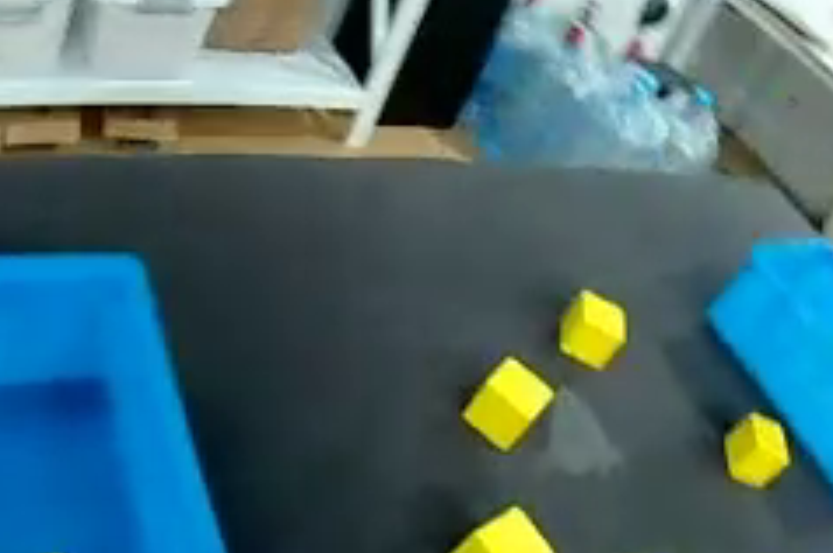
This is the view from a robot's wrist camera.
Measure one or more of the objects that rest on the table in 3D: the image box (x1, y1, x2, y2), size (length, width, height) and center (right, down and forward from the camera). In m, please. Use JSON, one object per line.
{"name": "yellow cube", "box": [462, 357, 553, 452], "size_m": [0.033, 0.030, 0.029], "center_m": [0.047, 0.071, 0.389]}

